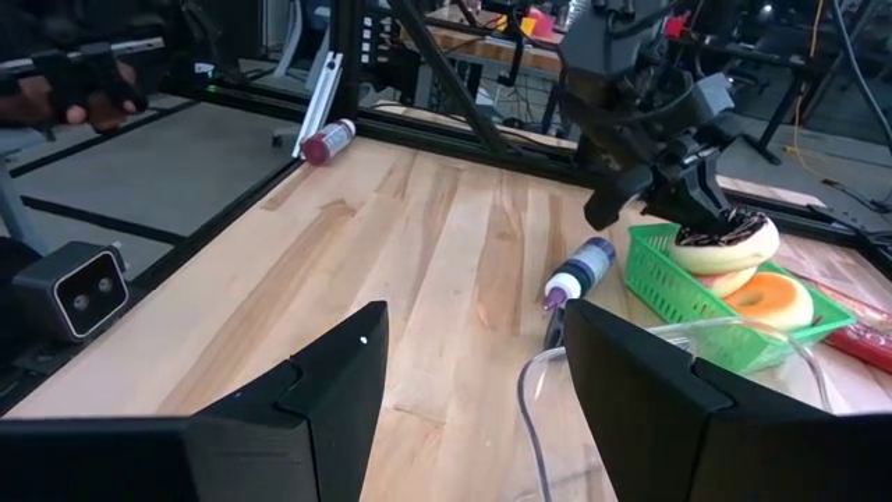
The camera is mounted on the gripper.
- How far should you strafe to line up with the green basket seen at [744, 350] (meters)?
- right 0.203 meters
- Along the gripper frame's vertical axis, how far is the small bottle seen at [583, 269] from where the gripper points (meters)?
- down 0.103 meters
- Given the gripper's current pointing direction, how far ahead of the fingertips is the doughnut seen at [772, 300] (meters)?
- approximately 0.220 meters
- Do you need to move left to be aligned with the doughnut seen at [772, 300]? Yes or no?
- no
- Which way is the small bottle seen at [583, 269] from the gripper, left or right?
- right
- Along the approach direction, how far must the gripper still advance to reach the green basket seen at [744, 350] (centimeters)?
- approximately 17.8 centimeters
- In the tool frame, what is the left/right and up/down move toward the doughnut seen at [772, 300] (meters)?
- right 0.248 meters and down 0.108 meters
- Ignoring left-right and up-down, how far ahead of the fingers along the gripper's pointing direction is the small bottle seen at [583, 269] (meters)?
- approximately 0.269 meters
